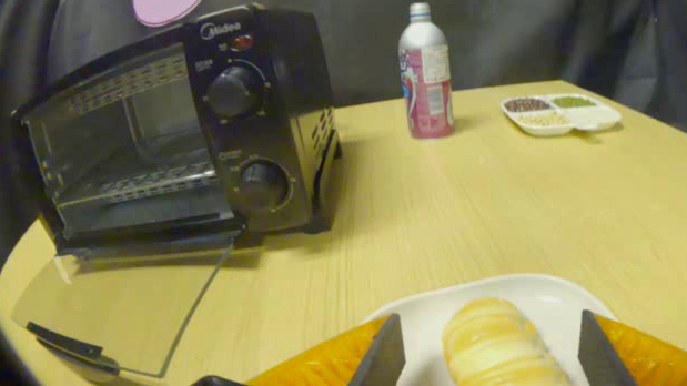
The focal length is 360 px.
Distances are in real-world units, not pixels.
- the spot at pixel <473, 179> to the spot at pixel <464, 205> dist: 57 millimetres.
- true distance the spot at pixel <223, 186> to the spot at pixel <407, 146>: 273 millimetres.
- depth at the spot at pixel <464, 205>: 312 millimetres.
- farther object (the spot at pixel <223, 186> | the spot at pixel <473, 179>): The spot at pixel <473, 179>.
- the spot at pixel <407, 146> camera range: 481 millimetres.
